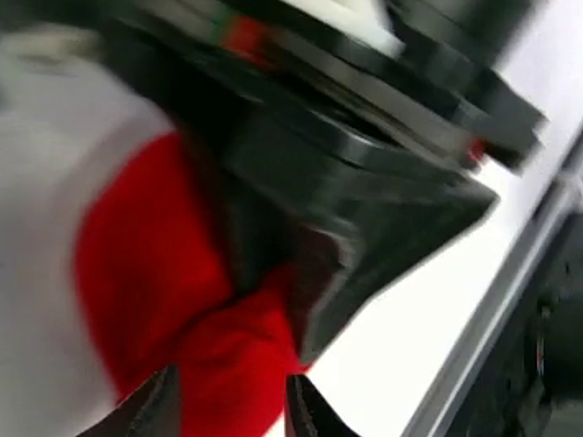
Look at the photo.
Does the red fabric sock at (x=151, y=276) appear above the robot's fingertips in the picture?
Yes.
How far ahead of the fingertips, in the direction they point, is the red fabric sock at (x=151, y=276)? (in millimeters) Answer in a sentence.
In the gripper's forward direction, the gap from the tips to the red fabric sock at (x=151, y=276) measures 48 mm.
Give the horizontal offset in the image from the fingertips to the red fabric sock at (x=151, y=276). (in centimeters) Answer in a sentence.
Measured left/right from the fingertips, the red fabric sock at (x=151, y=276) sits 2.6 cm to the left.
